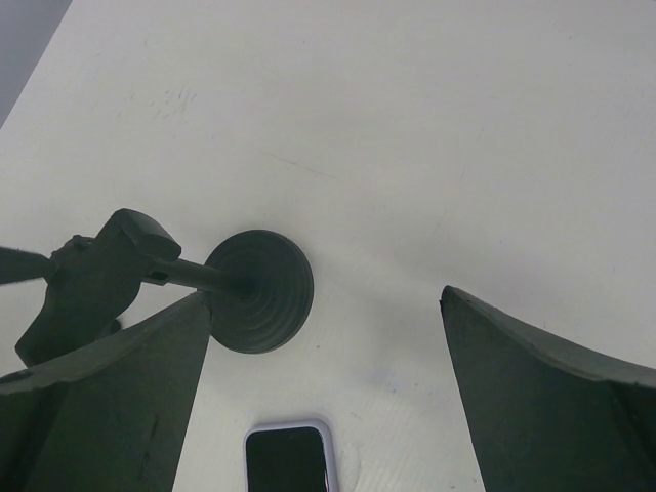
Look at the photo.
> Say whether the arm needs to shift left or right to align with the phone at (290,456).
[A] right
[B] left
B
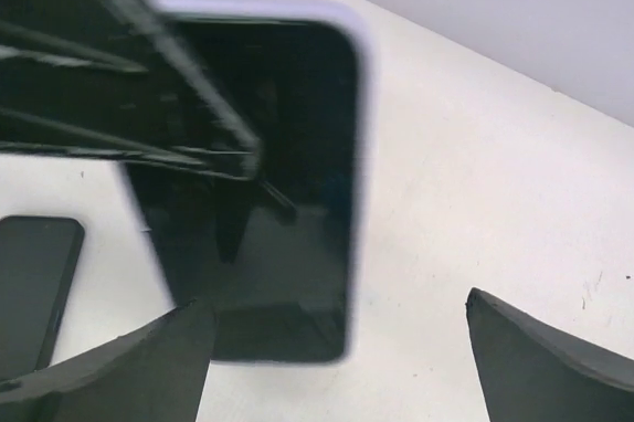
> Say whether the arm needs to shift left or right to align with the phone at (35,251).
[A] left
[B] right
A
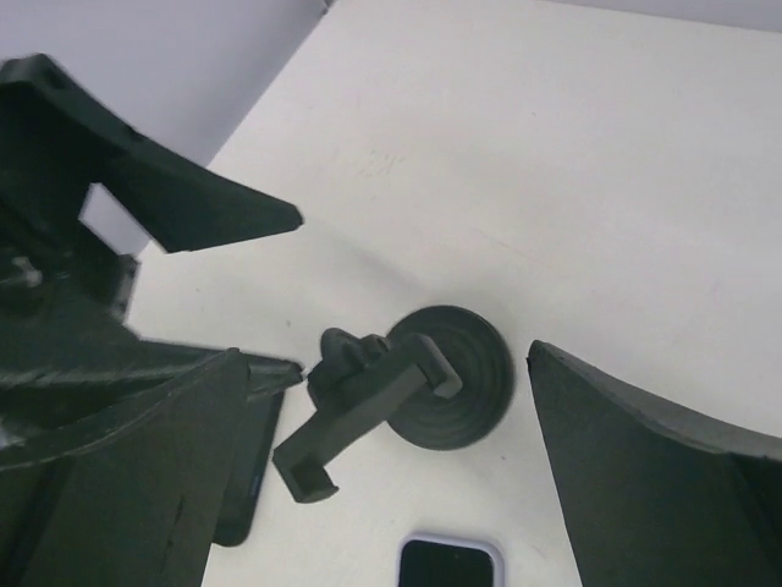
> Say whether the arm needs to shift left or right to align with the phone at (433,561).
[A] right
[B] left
A
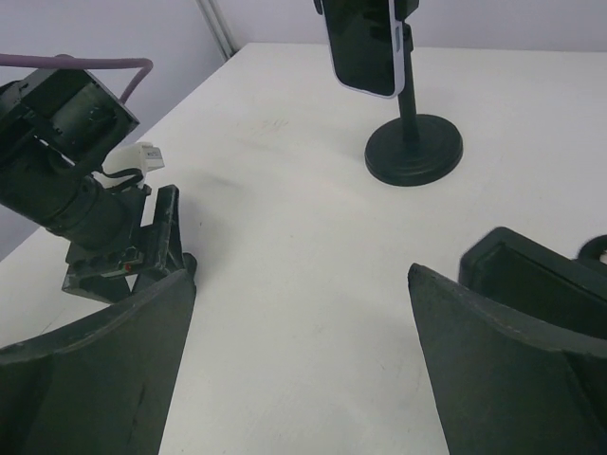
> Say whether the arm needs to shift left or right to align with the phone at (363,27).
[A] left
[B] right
B
